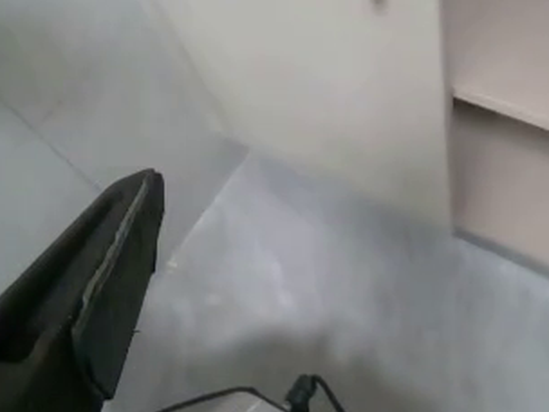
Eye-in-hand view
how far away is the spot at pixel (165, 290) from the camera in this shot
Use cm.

Close to 104.9 cm.

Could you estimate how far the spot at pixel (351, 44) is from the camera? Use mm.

559 mm or so.

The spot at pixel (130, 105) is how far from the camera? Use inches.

About 33.6 in.

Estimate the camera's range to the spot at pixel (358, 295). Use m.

That's 0.942 m.

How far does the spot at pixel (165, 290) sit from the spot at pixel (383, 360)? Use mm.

Close to 395 mm.

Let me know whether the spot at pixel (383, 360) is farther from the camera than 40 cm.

yes

